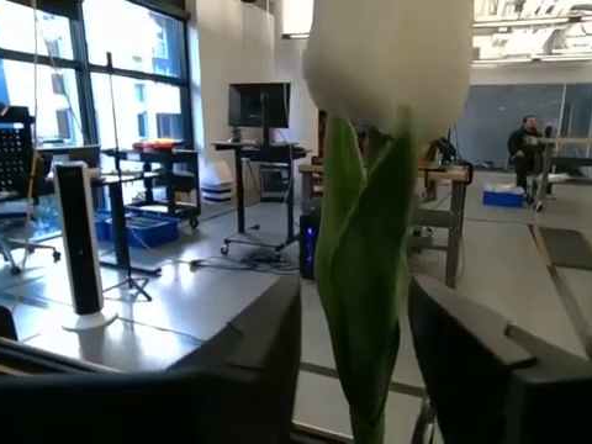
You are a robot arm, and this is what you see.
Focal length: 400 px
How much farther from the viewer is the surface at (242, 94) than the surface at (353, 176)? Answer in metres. That's about 3.32 metres.
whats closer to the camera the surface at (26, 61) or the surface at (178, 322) The surface at (178, 322) is closer to the camera.
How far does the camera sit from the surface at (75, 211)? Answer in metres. It's about 2.37 metres away.
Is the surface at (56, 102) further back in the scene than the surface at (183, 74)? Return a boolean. false
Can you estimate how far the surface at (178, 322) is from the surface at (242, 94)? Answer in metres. That's roughly 1.93 metres.
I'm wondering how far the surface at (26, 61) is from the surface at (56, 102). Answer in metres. Approximately 0.41 metres.
